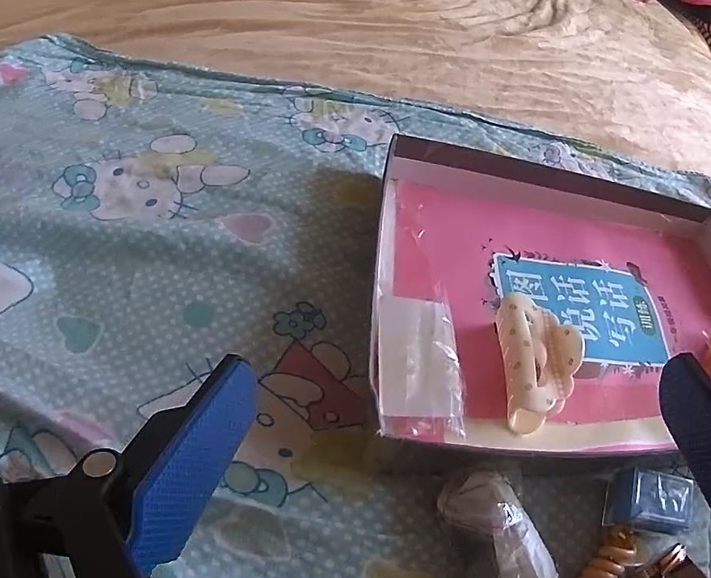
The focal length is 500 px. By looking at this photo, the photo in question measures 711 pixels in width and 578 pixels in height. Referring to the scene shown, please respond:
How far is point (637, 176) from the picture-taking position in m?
0.43

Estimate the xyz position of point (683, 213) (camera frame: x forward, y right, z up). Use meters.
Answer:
(0.362, 0.284, 0.060)

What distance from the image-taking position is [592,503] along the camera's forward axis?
221 millimetres

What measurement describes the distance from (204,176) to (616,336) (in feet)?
0.96

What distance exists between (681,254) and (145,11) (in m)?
0.64

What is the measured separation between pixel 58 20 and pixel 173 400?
524 millimetres

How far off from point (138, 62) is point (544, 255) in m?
0.40

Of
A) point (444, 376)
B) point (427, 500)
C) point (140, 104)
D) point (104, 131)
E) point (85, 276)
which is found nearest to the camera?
point (427, 500)

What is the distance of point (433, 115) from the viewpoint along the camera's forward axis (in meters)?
0.42

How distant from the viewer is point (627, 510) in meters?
0.20

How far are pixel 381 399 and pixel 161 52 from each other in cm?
41.1

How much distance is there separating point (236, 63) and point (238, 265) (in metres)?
0.26

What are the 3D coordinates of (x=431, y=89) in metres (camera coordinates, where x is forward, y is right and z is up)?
(0.472, 0.073, 0.202)

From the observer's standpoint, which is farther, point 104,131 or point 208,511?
point 104,131

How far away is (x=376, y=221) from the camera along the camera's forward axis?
32.9 centimetres

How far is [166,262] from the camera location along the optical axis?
0.28m

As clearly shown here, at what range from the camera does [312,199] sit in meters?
0.33

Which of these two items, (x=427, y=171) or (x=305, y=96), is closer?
(x=427, y=171)

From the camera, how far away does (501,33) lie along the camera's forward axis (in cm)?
63.4

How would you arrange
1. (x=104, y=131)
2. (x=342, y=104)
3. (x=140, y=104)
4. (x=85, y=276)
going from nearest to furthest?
(x=85, y=276), (x=104, y=131), (x=140, y=104), (x=342, y=104)

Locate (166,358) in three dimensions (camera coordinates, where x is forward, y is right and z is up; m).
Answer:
(0.243, -0.098, -0.037)

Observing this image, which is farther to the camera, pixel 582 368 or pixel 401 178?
pixel 401 178

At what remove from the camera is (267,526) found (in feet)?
0.63
